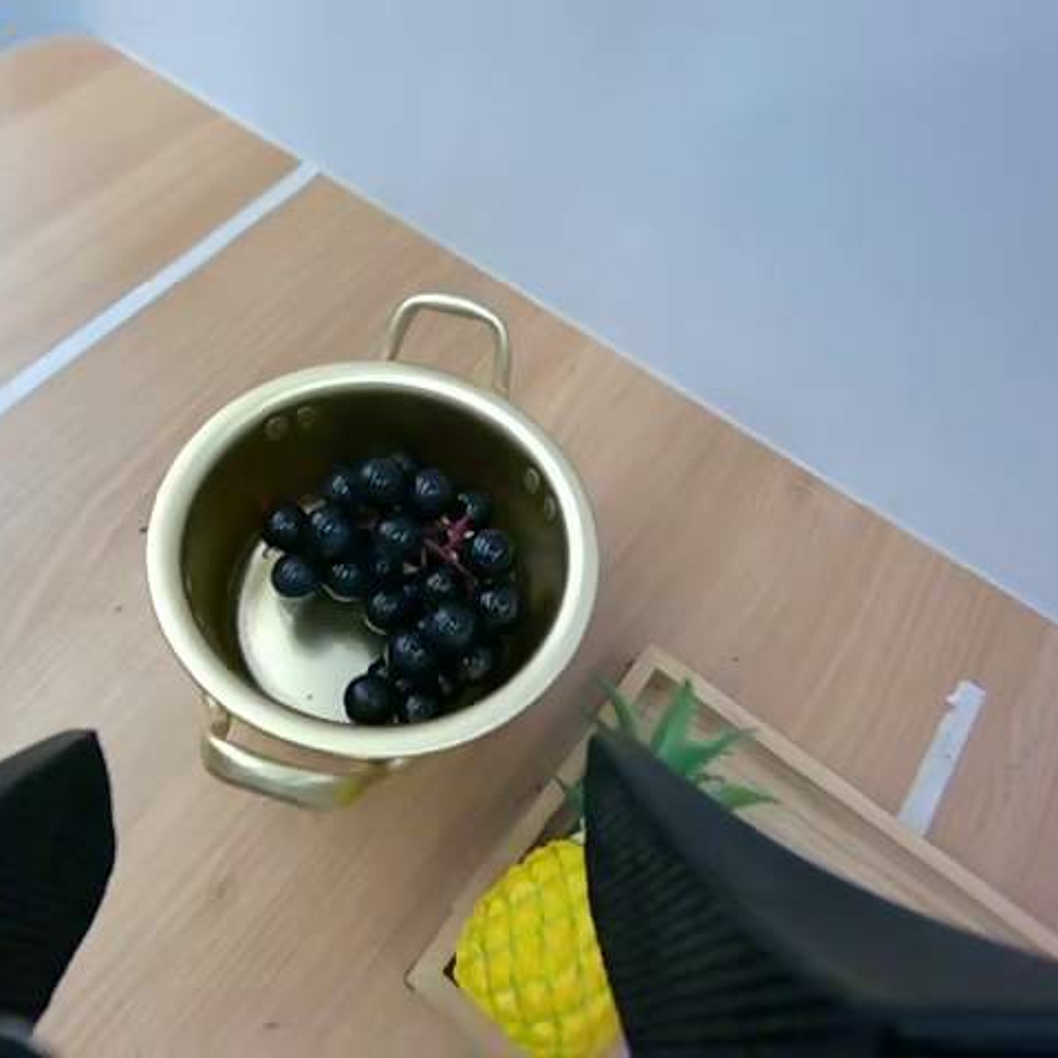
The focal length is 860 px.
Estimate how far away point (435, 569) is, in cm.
34.6
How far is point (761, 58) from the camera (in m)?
0.316
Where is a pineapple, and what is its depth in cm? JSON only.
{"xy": [530, 964], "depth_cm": 25.9}
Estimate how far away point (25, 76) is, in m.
0.536
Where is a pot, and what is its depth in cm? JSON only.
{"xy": [270, 660], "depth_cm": 35.8}
